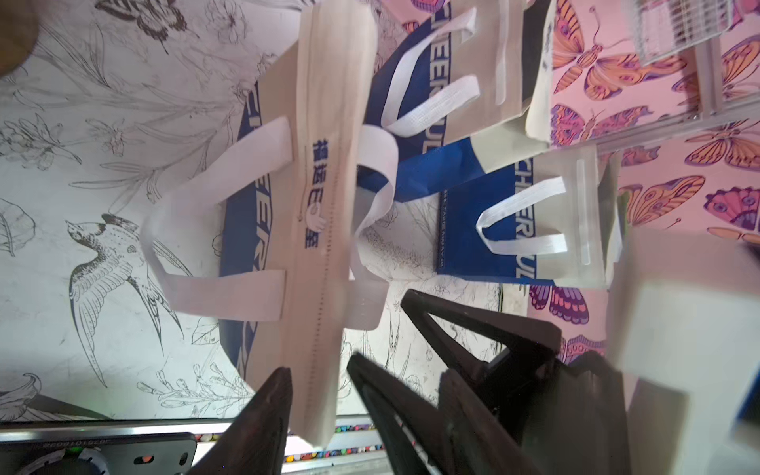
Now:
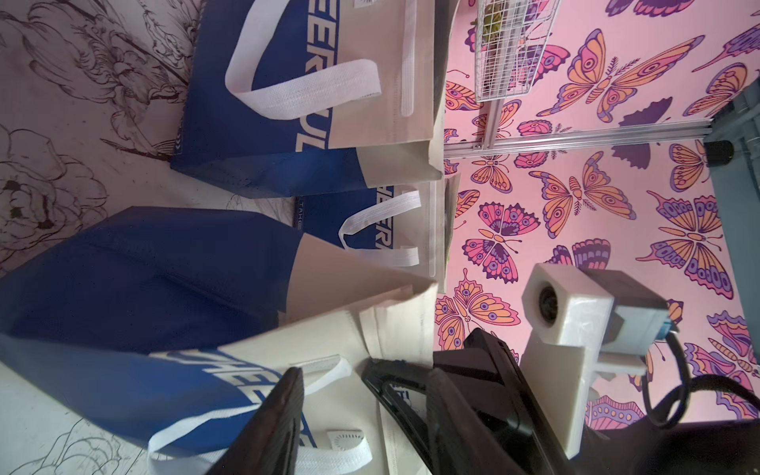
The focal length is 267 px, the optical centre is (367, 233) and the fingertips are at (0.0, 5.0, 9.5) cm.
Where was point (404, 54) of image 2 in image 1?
[497, 60]
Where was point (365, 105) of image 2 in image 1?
[469, 107]
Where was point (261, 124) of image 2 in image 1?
[402, 143]
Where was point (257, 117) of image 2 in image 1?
[399, 139]
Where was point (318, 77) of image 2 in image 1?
[434, 99]
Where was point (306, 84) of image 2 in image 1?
[426, 107]
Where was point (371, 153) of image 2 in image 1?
[483, 141]
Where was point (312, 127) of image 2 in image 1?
[433, 133]
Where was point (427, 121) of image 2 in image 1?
[516, 103]
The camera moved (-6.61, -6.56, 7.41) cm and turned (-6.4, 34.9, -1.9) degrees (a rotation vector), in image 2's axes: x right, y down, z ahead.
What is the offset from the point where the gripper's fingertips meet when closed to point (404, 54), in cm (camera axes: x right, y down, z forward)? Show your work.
Match in image 1: (497, 60)
Lens distortion: small
Corrected for the turn = (497, 60) rotated by (6.4, -34.9, 1.9) degrees = (334, 37)
Parallax in x = 334 - 404 = -70 px
Pixels from centre = 334 - 367 = -33 px
Depth = (focal length · move right - pixels from centre · move ahead) / parallax = (267 · (-6.61) - (-33) · 7.41) / (-70) = (-1764.87 - (-244.53)) / (-70) = -1520.34 / (-70) = 21.7 cm
Right of the camera ≈ 3.1 cm
Down from the camera ≈ -13.7 cm
From the fingertips = (right, down, depth) - fingertips = (3.1, -13.7, 21.7) - (0.0, 5.0, 9.5) = (3.1, -18.7, 12.2) cm
Would closing now pinch that exact spot? no
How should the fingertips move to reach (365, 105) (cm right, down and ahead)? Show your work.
Match in image 1: (469, 107)
Lens distortion: small
Corrected for the turn = (469, 107) rotated by (6.4, -34.9, 1.9) degrees = (306, 75)
Parallax in x = 306 - 365 = -59 px
Pixels from centre = 306 - 367 = -61 px
Depth = (focal length · move right - pixels from centre · move ahead) / parallax = (267 · (-6.61) - (-61) · 7.41) / (-59) = (-1764.87 - (-452.01)) / (-59) = -1312.86 / (-59) = 22.3 cm
Right of the camera ≈ -0.1 cm
Down from the camera ≈ -9.9 cm
From the fingertips = (right, down, depth) - fingertips = (-0.1, -9.9, 22.3) - (0.0, 5.0, 9.5) = (-0.1, -14.9, 12.8) cm
Would closing now pinch that exact spot? no
